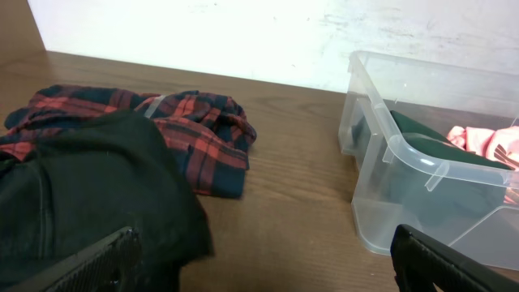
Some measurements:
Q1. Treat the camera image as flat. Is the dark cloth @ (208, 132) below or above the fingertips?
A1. above

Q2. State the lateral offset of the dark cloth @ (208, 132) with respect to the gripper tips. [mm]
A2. 63 mm left

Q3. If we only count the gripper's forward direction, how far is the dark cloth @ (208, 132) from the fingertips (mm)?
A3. 216 mm

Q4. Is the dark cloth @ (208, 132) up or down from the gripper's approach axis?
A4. down

